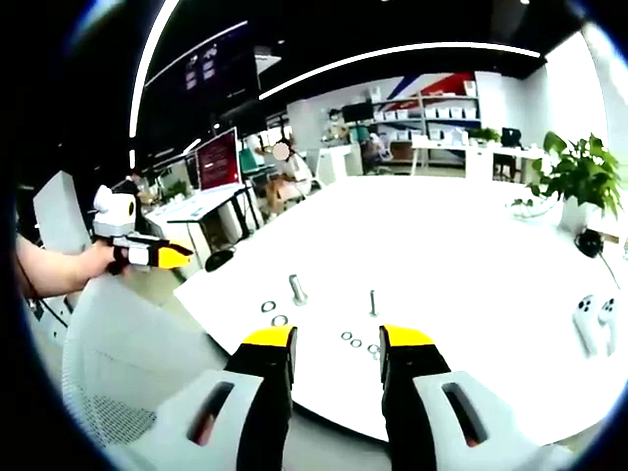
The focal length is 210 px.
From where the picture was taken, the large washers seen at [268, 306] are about 41 centimetres away.
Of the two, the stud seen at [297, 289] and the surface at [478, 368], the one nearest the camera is the surface at [478, 368].
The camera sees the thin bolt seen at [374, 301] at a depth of 33 centimetres.
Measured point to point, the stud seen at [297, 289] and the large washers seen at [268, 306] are 9 centimetres apart.
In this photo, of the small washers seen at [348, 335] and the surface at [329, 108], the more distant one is the surface at [329, 108].
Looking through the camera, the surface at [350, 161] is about 421 centimetres away.
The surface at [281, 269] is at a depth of 53 centimetres.
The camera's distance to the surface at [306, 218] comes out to 82 centimetres.
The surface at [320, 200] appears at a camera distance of 99 centimetres.
